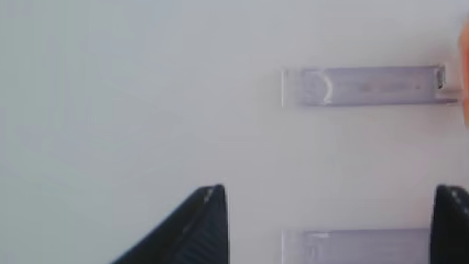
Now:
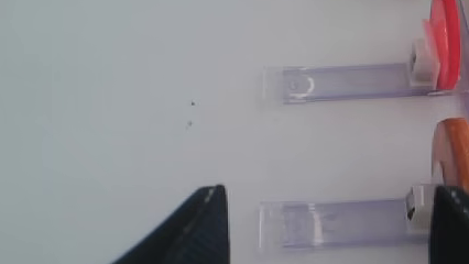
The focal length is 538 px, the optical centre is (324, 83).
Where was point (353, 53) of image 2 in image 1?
[380, 209]
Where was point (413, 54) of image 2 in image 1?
hidden
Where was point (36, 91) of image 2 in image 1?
[39, 242]
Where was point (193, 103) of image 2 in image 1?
out of view
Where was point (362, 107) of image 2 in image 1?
out of view
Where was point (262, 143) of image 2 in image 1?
out of view
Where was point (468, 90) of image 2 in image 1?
out of view
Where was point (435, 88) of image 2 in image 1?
out of view
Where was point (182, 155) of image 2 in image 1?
out of view
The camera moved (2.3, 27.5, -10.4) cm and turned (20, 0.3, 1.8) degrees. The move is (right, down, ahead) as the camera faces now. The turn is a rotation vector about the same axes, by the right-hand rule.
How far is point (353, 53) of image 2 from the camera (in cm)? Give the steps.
In image 1: (380, 209)
Lens distortion: small
Corrected for the turn = (380, 209) rotated by (-20, -0.3, -1.8) degrees = (394, 432)
Shift in y = 432 - 53 = 379 px
Pixels from centre = 432 - 83 = 349 px
Depth = (focal length × move down - pixels from centre × move ahead) / shift = (538 × 27.5 - 349 × (-10.4)) / 379 = (14795 - (-3629.6)) / 379 = 18424.6 / 379 = 48.6 cm
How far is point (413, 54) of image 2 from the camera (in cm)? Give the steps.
In image 1: hidden, so can't triangulate
Depth ≈ 44.6 cm
